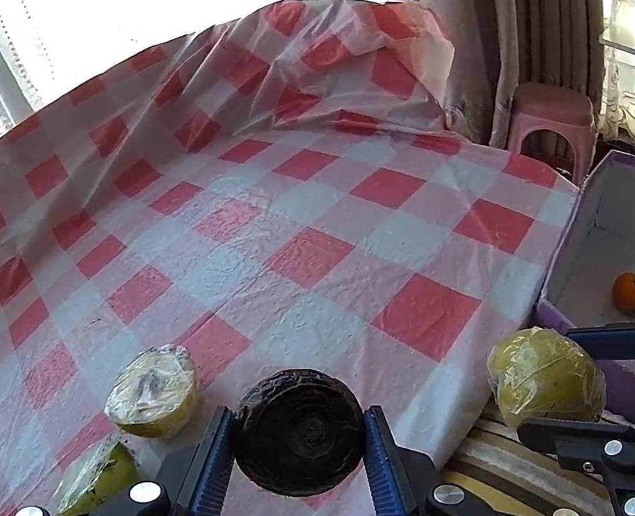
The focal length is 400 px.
What depth would a depth sensor at the camera report for the spot at pixel (604,367)? Use cm.
=> About 19.8 centimeters from the camera.
how far between the spot at pixel (604,367) and the spot at pixel (68,215)
Use cm.
=> I'd say 60.6 centimeters.
Relative to the camera, is the spot at pixel (426,482) nearer than the spot at pixel (329,169)?
=> yep
